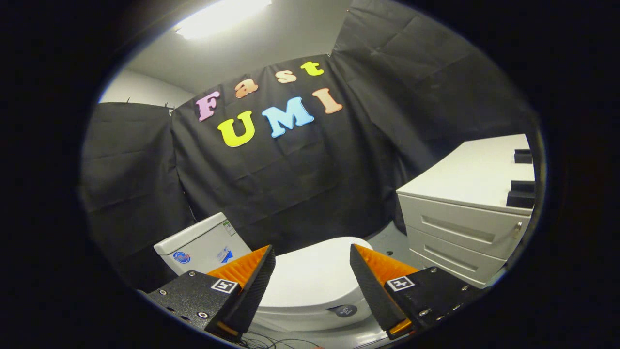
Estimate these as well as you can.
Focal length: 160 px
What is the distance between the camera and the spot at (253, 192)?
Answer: 114.7 centimeters.
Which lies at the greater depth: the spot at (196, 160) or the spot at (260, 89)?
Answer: The spot at (260, 89).
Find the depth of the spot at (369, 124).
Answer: 119.3 centimeters.
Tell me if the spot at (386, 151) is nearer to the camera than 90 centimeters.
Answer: No.
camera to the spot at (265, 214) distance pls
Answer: 114.4 centimeters.
